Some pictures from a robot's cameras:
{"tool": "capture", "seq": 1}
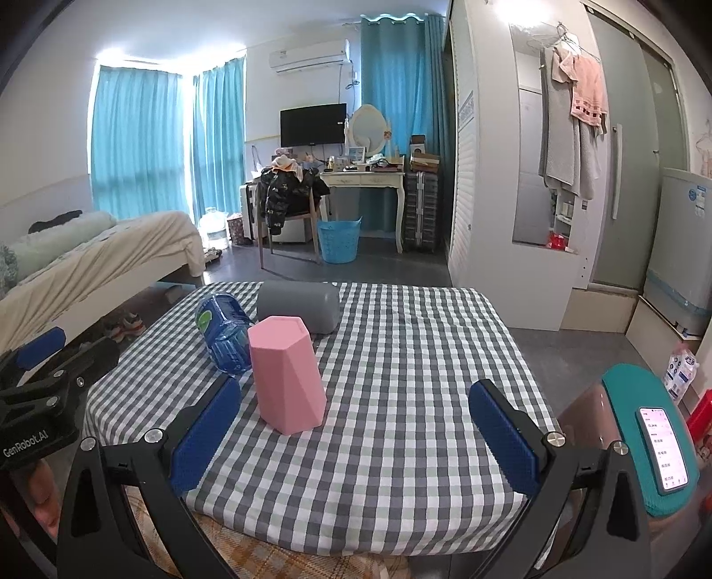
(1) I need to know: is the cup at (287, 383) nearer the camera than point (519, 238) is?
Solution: Yes
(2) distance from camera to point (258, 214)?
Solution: Its depth is about 6.2 feet.
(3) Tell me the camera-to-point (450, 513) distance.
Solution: I'd estimate 0.5 feet.
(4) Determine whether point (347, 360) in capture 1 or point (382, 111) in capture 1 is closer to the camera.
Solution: That's point (347, 360) in capture 1.
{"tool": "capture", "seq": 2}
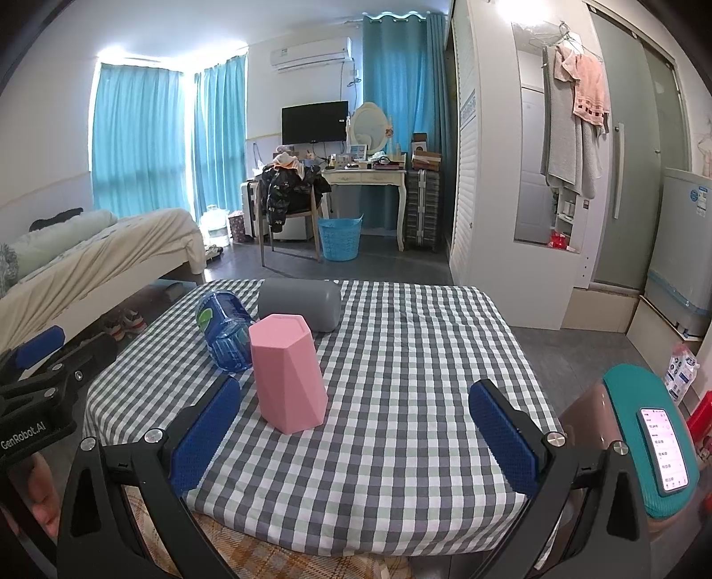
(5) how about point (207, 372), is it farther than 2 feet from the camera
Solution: No
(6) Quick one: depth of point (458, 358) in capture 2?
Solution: Estimated at 1.0 feet.
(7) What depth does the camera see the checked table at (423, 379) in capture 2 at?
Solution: Roughly 1.0 feet from the viewpoint.
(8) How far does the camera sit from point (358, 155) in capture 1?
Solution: Maybe 7.8 feet.
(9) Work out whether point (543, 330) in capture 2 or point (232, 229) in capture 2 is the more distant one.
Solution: Point (232, 229) in capture 2, it's more distant.
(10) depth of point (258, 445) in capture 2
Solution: 0.7 feet from the camera.
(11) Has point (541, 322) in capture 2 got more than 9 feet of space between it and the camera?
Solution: No
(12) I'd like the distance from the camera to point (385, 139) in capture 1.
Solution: Approximately 7.5 feet.
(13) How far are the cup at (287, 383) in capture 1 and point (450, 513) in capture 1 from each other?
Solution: Looks like 0.5 feet.
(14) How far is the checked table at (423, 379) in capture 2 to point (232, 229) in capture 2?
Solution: About 9.9 feet apart.
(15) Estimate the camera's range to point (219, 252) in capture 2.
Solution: Depth: 8.1 feet.
